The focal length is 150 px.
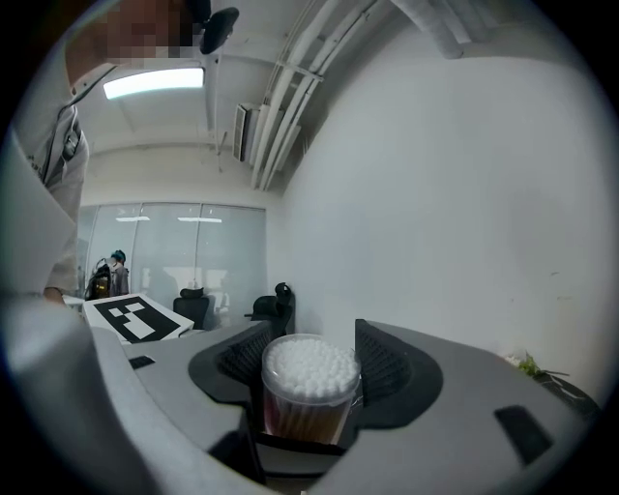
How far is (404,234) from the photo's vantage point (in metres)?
0.628

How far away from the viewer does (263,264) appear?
2.369m

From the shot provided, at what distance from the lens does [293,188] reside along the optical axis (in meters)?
2.087

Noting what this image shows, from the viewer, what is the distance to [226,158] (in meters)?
2.301

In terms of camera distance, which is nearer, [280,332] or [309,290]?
[280,332]

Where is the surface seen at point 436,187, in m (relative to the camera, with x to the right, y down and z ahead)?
(0.517, -0.260, 0.479)

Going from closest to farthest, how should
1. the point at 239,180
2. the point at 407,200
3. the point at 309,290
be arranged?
the point at 407,200
the point at 309,290
the point at 239,180

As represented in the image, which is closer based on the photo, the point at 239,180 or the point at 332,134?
the point at 332,134

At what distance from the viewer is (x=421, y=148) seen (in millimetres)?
512

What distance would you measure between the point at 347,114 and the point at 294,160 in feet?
4.400

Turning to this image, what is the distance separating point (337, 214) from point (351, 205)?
17.3 centimetres

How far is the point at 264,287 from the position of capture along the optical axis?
2.301 meters

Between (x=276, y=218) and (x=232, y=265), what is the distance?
1093mm

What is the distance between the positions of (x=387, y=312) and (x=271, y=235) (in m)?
2.181

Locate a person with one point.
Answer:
(116,271)

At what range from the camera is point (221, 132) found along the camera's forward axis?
184.6 cm

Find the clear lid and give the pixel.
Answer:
(310, 367)

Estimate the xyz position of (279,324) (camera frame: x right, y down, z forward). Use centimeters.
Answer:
(-29.0, 64.2, 115.6)

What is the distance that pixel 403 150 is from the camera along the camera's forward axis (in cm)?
59.5
